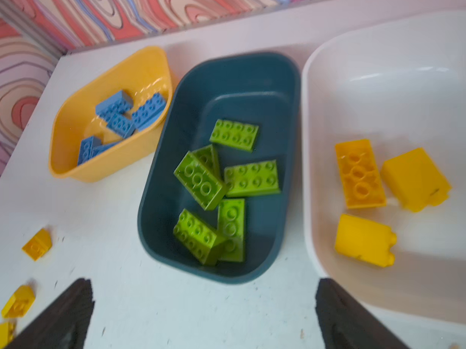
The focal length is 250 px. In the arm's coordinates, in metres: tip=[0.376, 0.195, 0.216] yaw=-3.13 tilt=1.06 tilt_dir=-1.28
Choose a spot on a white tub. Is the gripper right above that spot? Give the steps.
White tub: pixel (421, 39)
Going straight down, the gripper lands at: (288, 299)
Offset right in the image ≈ 0.175 m
Offset up in the image ≈ 0.210 m
Image right, in the arm's axes = (cos(yaw), sin(yaw)) = (cos(-3.13), sin(-3.13)) = (-1.000, -0.012)
Image up, in the arm's axes = (-sin(yaw), cos(yaw)) = (0.012, -1.000)
Move = offset right × image right + offset up × image up = 0.175 × (-1.000, -0.012) + 0.210 × (0.012, -1.000) = (-0.172, -0.212) m
Goal = tip + move = (0.376, 0.195) + (-0.172, -0.212) = (0.204, -0.017) m
Length of the move = √((-0.172)² + (-0.212)²) = 0.273 m
Lined up (within 0.02 m)? 0.273 ≥ 0.02, so no
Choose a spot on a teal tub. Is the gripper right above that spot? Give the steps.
Teal tub: pixel (237, 62)
Going straight down, the gripper lands at: (288, 299)
Offset right in the image ≈ -0.010 m
Offset up in the image ≈ 0.253 m
Image right, in the arm's axes = (cos(yaw), sin(yaw)) = (cos(-3.13), sin(-3.13)) = (-1.000, -0.012)
Image up, in the arm's axes = (-sin(yaw), cos(yaw)) = (0.012, -1.000)
Move = offset right × image right + offset up × image up = -0.010 × (-1.000, -0.012) + 0.253 × (0.012, -1.000) = (0.013, -0.253) m
Goal = tip + move = (0.376, 0.195) + (0.013, -0.253) = (0.389, -0.058) m
Length of the move = √(0.013² + (-0.253)²) = 0.253 m
Lined up (within 0.02 m)? 0.253 ≥ 0.02, so no
